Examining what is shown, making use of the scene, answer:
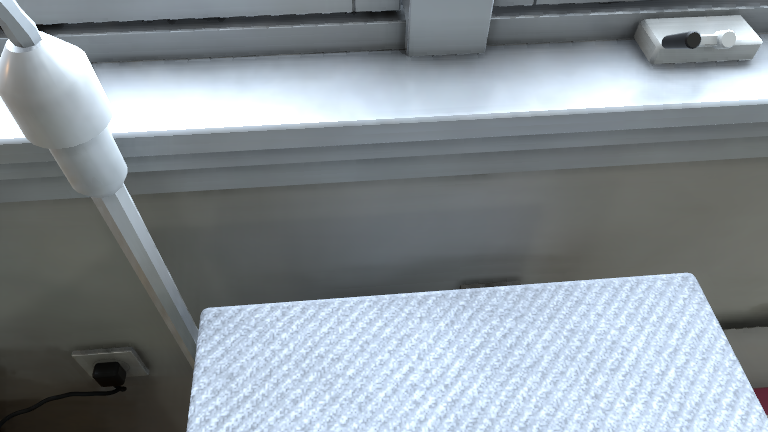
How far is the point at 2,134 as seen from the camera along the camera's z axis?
0.458 metres

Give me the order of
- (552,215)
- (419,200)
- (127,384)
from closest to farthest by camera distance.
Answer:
(419,200), (552,215), (127,384)

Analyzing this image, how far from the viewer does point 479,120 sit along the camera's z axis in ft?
1.584

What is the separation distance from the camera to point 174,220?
2.042ft

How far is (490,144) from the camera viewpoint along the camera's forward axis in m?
0.532

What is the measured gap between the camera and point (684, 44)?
1.511 feet

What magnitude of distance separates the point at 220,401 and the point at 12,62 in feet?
0.861

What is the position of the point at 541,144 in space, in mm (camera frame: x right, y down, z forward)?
(147, -67, 538)

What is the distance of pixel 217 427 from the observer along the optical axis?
0.416 m

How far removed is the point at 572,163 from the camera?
1.914ft

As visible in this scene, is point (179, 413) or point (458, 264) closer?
point (458, 264)

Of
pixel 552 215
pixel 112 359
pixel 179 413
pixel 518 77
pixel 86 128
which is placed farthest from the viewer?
pixel 179 413

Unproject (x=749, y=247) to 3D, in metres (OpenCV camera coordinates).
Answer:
(0.491, 0.042, 0.775)

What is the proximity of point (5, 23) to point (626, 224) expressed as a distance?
2.128 ft

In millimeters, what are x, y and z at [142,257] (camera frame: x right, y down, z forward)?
(-206, 35, 491)

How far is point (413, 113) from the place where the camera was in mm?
481

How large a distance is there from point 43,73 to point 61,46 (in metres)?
0.022

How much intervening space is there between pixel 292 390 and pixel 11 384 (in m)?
0.687

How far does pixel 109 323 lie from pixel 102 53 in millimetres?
406

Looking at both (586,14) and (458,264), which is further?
(458,264)

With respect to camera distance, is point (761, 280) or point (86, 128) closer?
point (86, 128)

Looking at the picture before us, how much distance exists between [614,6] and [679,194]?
0.825ft

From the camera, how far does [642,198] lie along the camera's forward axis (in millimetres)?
669
